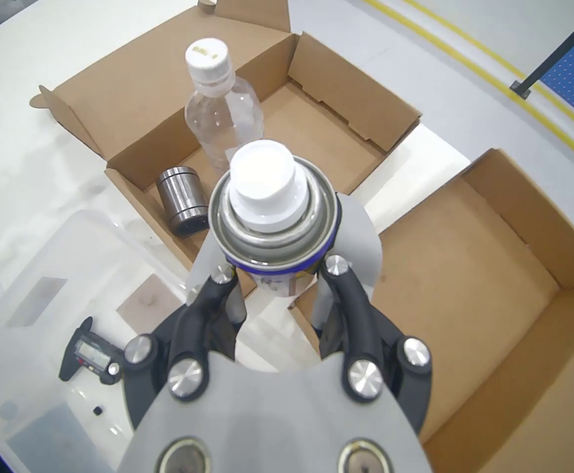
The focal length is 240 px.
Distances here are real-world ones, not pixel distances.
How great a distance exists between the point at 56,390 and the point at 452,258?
1.634 feet

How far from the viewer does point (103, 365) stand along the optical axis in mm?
244

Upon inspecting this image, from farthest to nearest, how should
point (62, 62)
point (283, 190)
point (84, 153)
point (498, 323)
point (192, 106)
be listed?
point (62, 62), point (84, 153), point (498, 323), point (192, 106), point (283, 190)

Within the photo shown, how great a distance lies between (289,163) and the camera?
63mm

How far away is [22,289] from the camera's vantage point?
190 millimetres

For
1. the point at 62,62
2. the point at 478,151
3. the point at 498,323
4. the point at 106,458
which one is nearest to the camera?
the point at 106,458

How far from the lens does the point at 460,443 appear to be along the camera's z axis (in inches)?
8.97

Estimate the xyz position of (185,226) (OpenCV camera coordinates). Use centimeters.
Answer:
(-11.5, -1.1, 26.5)

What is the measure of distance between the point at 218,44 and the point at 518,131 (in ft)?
6.415

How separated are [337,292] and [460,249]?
306 mm

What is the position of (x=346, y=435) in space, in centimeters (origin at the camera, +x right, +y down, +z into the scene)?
(1.3, 4.3, 5.2)

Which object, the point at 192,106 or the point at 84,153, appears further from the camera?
the point at 84,153

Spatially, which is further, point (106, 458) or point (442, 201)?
point (442, 201)

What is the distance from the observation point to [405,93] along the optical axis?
1373 mm

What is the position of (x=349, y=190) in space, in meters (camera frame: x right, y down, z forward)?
(0.085, -0.062, 0.319)

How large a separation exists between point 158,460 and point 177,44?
49.9 centimetres

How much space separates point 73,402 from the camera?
0.245 metres

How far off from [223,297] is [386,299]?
9.98 inches

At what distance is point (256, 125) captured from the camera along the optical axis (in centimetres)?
20.0

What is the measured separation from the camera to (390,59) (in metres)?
1.438

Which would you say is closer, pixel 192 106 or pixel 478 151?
pixel 192 106

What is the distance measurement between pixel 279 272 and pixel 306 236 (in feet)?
0.052

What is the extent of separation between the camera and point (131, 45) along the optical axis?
1.211 feet
